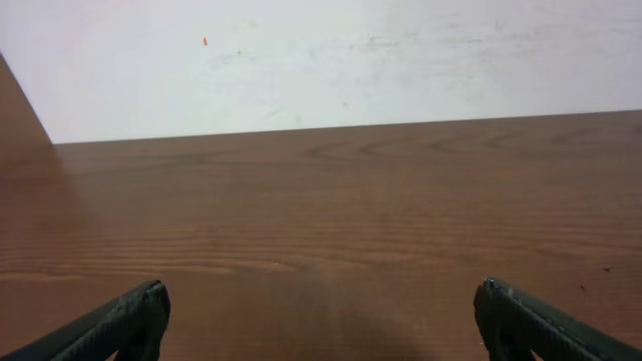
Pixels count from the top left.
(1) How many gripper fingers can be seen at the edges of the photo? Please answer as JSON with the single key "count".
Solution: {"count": 2}
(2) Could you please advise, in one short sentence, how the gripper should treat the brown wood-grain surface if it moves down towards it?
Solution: Lower the gripper slowly and stop at light contact so the fingertips don't scratch the surface.
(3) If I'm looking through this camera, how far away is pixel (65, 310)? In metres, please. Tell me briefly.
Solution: From the lens, pixel (65, 310) is about 0.303 metres away.
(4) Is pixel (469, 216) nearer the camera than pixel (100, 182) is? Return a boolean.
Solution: true
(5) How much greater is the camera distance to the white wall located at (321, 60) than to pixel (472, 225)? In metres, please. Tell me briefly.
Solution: The range offset of the white wall located at (321, 60) beyond pixel (472, 225) is 0.196 metres.
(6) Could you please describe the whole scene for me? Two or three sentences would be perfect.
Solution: A brown surface with a wood-grain pattern fills most of the view, with a plain whitish surface behind it. Dark gripper fingers reach in from the lower left and lower right corners. There is nothing to pick up on the brown surface, just a few tiny dark specks near the right side.
